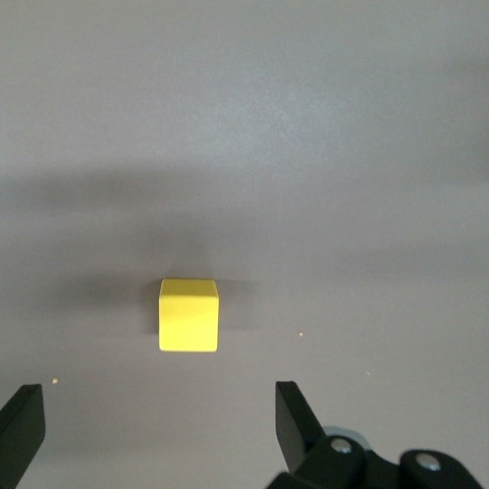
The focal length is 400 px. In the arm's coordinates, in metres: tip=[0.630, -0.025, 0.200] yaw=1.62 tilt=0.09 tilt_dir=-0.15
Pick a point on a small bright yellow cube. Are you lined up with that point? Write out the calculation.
Small bright yellow cube: at (188, 303)
Spot straight below the gripper: (176, 264)
Gap right in the image ~ 0.012 m
Gap up in the image ~ -0.022 m
Image right, in the arm's axes = (cos(yaw), sin(yaw)) = (cos(1.62), sin(1.62)) = (-0.049, 0.999)
Image up, in the arm's axes = (-sin(yaw), cos(yaw)) = (-0.999, -0.049)
Move = gap right * image right + gap up * image up = 0.012 * (-0.049, 0.999) + (-0.022) * (-0.999, -0.049) = (0.021, 0.013) m
Goal = tip + move = (0.630, -0.025) + (0.021, 0.013) = (0.651, -0.012) m
Distance to move = sqrt(0.021**2 + 0.013**2) = 0.025 m
Lined up (within 0.02 m)? 0.025 >= 0.02, so no
